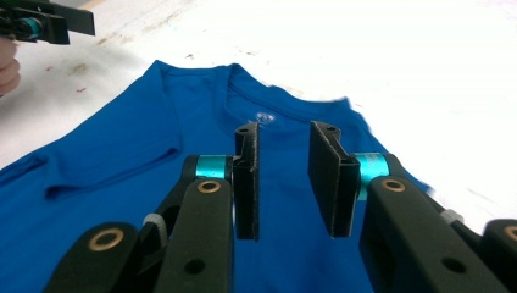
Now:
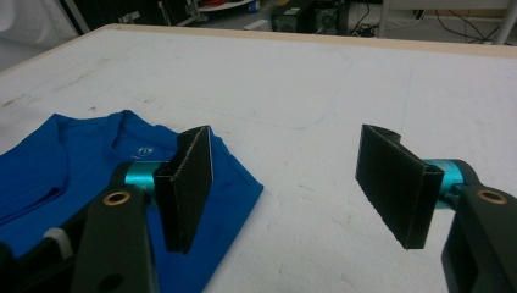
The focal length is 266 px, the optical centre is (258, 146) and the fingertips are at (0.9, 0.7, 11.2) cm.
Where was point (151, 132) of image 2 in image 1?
[266, 93]
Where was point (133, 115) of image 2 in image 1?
[241, 70]
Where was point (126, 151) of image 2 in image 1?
[241, 114]
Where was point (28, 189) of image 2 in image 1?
[144, 145]
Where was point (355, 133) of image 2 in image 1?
out of view
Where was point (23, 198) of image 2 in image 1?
[142, 154]
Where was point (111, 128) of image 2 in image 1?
[220, 84]
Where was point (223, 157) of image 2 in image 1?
[366, 138]
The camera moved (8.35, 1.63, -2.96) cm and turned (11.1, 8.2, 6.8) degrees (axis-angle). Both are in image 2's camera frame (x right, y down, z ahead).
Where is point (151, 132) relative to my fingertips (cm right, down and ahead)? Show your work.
In image 1: (266, 93)
Lens distortion: small
Without the rotation = (266, 93) rotated by (-11.1, -8.2, -6.8) degrees = (225, 147)
Disparity in x = 225 - 151 = 74 px
Pixels from centre = 225 - 258 = -33 px
Depth = (focal length · move right - pixels from centre · move ahead) / disparity = (266 · 8.35 - (-33) · (-2.96)) / 74 = (2221.1 - 97.68) / 74 = 2123.42 / 74 = 28.7 cm
Right of the camera = (x - centre x) · depth / focal length = (151 - 258) · 28.7 / 266 = -11.5 cm
Down from the camera = (y - centre y) · depth / focal length = (132 - 146) · 28.7 / 266 = -1.5 cm
From the fingertips = (right, down, depth) - fingertips = (-11.5, -1.5, 28.7) - (0.9, 0.7, 11.2) = (-12.4, -2.2, 17.5) cm
Between the fingers? no
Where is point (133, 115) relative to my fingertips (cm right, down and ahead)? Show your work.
In image 1: (241, 70)
Lens distortion: small
Without the rotation = (241, 70) rotated by (-11.1, -8.2, -6.8) degrees = (198, 127)
Disparity in x = 198 - 133 = 65 px
Pixels from centre = 198 - 258 = -60 px
Depth = (focal length · move right - pixels from centre · move ahead) / disparity = (266 · 8.35 - (-60) · (-2.96)) / 65 = (2221.1 - 177.6) / 65 = 2043.5 / 65 = 31.4 cm
Right of the camera = (x - centre x) · depth / focal length = (133 - 258) · 31.4 / 266 = -14.8 cm
Down from the camera = (y - centre y) · depth / focal length = (115 - 146) · 31.4 / 266 = -3.7 cm
From the fingertips = (right, down, depth) - fingertips = (-14.8, -3.7, 31.4) - (0.9, 0.7, 11.2) = (-15.7, -4.4, 20.2) cm
Between the fingers? no
